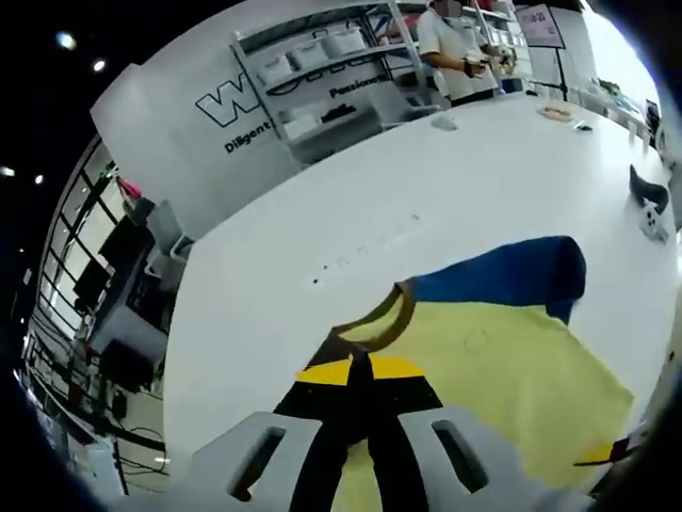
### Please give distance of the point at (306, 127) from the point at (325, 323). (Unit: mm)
1823 millimeters.

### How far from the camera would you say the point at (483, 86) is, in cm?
87.1 centimeters.

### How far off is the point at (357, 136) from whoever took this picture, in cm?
198.5 centimeters.

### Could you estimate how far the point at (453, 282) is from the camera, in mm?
303 millimeters.

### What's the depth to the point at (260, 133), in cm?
205.0 centimeters.

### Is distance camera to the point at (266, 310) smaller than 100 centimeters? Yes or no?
Yes.

